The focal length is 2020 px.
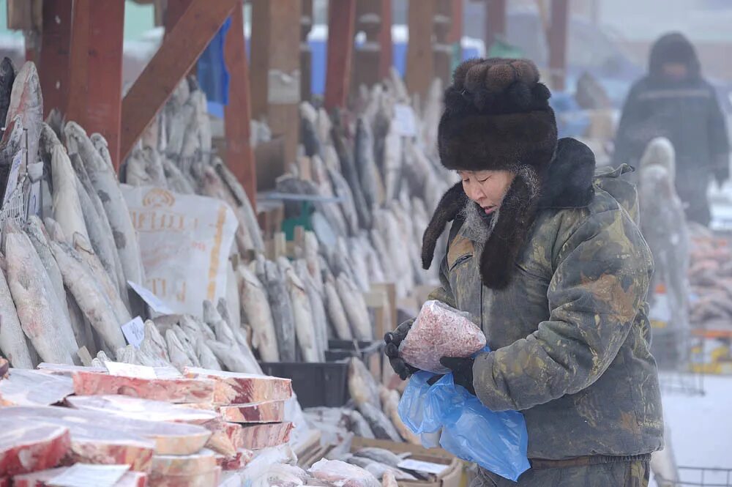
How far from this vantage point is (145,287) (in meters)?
8.23

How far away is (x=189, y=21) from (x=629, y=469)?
4695 mm

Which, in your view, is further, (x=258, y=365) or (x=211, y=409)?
(x=258, y=365)

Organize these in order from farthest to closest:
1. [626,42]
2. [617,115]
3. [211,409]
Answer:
1. [626,42]
2. [617,115]
3. [211,409]

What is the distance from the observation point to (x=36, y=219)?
6.70 m

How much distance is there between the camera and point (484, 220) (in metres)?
5.30

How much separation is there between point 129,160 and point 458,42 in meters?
15.1

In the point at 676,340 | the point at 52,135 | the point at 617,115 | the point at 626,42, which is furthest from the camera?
the point at 626,42

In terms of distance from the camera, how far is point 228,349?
7.42 metres

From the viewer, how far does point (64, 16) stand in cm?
893

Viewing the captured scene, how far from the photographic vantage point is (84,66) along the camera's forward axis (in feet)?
27.2

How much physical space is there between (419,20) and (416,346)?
598 inches

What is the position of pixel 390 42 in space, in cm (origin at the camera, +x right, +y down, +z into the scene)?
(24, -197, 1983)

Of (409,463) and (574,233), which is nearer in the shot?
(574,233)

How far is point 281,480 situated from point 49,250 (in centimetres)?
204

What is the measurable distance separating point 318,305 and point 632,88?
13408 millimetres

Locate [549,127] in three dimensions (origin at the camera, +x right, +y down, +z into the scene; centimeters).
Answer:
(46, -29, 505)

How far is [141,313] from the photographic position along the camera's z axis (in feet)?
25.2

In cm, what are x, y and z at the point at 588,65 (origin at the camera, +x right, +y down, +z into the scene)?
(459, -368, 4178)

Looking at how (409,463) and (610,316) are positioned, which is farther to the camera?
(409,463)

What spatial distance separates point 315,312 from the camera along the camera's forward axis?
982 centimetres

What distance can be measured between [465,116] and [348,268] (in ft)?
21.1

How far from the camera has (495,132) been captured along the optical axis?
5.02m
